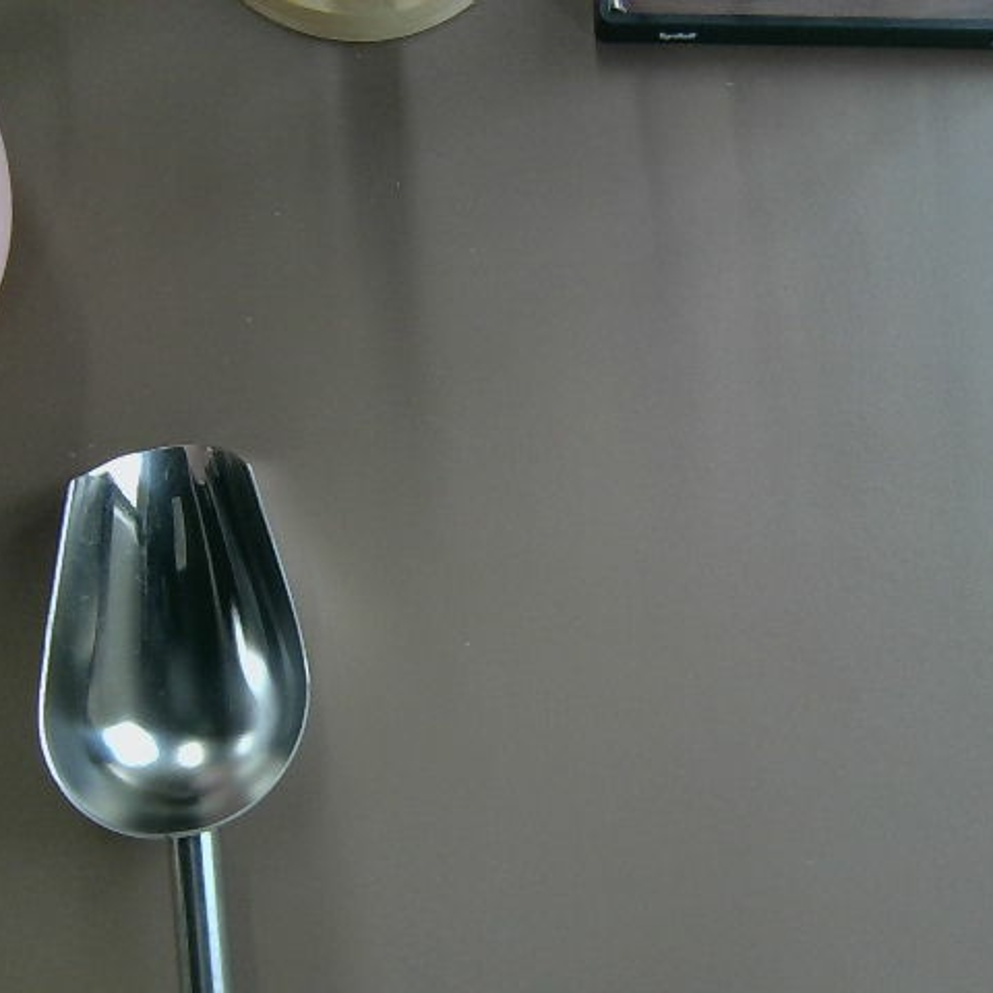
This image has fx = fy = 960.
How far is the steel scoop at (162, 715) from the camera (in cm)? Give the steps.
Physical size ~ 9.4 cm
Endpoints: (40, 702), (301, 731)
Size in pixels = sqrt((301 - 40)**2 + (731 - 702)**2) = 263 px
Distance = focal length * physical size / size in pixels = 960 * 9.4 / 263 = 34.3 cm
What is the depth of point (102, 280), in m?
0.39
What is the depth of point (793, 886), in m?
0.40
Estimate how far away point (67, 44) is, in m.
0.39
